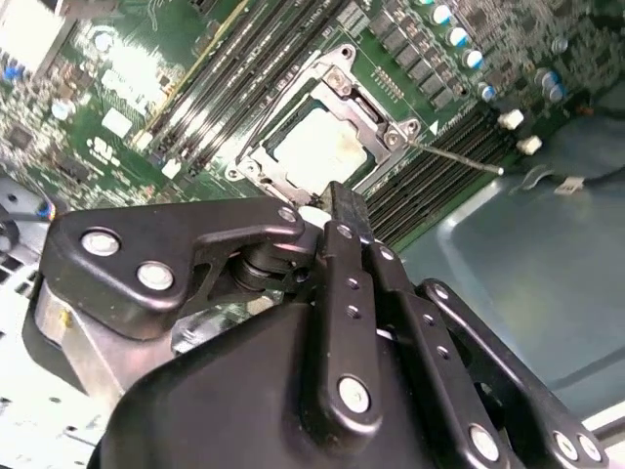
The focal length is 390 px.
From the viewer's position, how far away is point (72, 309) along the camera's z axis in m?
0.069

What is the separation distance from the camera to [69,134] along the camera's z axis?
220 mm

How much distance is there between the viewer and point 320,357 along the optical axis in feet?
0.221

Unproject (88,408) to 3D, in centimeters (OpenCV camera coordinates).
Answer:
(-12.9, 10.2, 22.2)

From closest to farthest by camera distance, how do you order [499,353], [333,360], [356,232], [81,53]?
1. [333,360]
2. [499,353]
3. [356,232]
4. [81,53]

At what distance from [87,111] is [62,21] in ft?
0.149

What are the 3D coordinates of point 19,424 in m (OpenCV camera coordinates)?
(-0.173, 0.114, 0.227)

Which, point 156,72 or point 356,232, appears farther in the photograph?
point 156,72

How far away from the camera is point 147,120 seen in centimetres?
21.7

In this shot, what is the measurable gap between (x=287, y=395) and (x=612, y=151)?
0.207 m

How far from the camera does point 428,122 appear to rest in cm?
22.1

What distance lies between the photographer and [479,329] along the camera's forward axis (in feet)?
0.348

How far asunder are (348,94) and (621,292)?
0.504 ft

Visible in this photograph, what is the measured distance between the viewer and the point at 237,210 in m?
0.102

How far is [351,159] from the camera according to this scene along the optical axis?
224 millimetres

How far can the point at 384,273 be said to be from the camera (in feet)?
0.368

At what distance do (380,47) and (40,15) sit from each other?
165 mm

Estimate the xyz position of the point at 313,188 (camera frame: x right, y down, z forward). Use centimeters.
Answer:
(0.2, -2.7, 23.2)

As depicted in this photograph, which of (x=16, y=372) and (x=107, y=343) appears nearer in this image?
(x=107, y=343)

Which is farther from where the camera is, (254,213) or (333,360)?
(254,213)

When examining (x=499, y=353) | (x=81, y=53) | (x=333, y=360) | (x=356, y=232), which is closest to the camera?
(x=333, y=360)

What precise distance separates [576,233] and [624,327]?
5.2cm

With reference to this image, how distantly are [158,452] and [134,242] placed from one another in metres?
0.039
